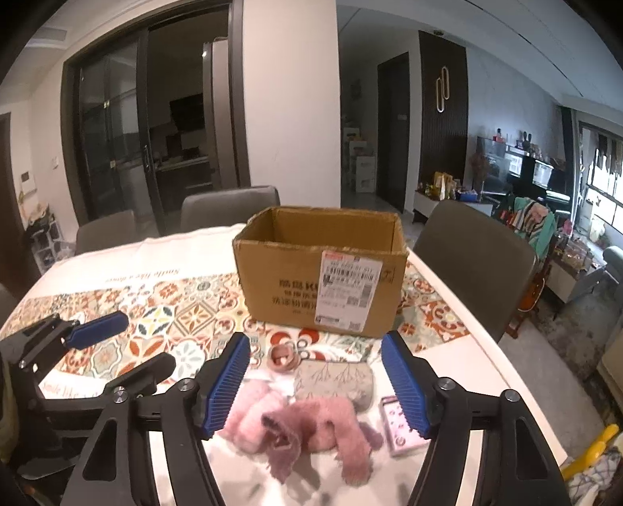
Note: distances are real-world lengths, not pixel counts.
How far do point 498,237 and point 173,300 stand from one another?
0.700 m

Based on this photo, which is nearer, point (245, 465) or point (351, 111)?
point (245, 465)

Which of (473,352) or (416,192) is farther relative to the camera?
(416,192)

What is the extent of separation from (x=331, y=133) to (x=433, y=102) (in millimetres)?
1556

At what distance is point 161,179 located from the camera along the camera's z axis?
2.999 metres

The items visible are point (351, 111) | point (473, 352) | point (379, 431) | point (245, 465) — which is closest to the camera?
point (245, 465)

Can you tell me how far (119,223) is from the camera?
74.0 centimetres

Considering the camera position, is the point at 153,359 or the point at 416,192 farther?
the point at 416,192

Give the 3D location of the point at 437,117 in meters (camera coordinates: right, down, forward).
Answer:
(1.339, -1.481, 2.093)

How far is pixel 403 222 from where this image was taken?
2667 millimetres

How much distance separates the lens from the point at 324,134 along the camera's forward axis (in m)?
1.415

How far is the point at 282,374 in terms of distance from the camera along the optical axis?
0.299 m

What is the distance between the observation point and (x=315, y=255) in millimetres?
297

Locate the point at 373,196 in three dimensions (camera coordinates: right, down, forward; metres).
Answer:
(0.939, -0.856, 3.572)

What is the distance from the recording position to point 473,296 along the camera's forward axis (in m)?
0.437

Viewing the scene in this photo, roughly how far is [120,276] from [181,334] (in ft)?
1.209

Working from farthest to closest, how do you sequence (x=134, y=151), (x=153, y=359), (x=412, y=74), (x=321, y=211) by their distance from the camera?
(x=412, y=74) > (x=134, y=151) > (x=321, y=211) > (x=153, y=359)

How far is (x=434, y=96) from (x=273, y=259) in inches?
106.91

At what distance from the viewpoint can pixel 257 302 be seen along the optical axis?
36.5 cm

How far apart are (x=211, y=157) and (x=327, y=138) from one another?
2.759 feet

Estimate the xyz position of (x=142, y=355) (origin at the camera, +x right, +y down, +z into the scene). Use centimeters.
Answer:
(-28.8, 16.6, 31.5)

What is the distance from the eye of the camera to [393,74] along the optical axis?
2.451 m

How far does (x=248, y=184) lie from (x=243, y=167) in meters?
0.117
